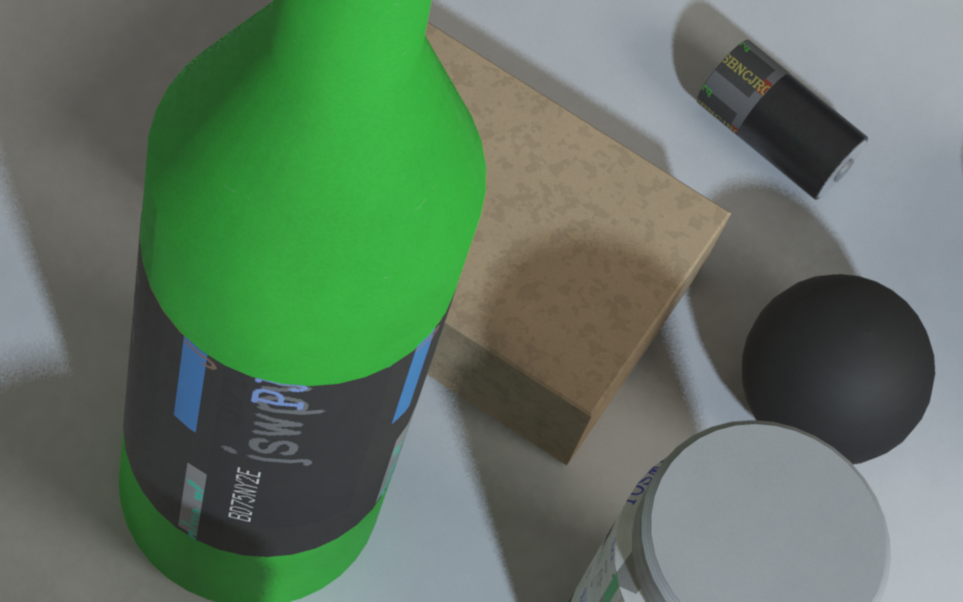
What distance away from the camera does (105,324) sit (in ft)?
2.371

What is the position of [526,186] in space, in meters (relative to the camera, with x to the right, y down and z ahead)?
(0.013, -0.034, 0.724)

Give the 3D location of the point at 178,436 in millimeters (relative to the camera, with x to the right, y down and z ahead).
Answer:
(-75, 34, 607)

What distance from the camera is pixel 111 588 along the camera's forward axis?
2.252 feet

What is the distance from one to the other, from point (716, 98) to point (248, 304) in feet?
0.929

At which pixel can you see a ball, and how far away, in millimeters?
(840, 364), 696 millimeters

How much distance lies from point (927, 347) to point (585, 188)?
0.362 ft

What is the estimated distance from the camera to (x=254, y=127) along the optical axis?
503mm

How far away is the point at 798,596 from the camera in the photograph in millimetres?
594

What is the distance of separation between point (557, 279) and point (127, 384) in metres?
0.139

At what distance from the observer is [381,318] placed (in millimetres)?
535

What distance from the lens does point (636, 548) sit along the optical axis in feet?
1.973

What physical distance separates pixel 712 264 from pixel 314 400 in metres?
0.231

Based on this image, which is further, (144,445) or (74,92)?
(74,92)

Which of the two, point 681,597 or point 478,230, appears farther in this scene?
point 478,230

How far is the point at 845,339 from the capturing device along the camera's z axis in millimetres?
697

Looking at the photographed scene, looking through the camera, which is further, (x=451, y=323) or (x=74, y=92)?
(x=74, y=92)

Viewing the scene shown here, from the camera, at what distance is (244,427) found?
0.582 metres
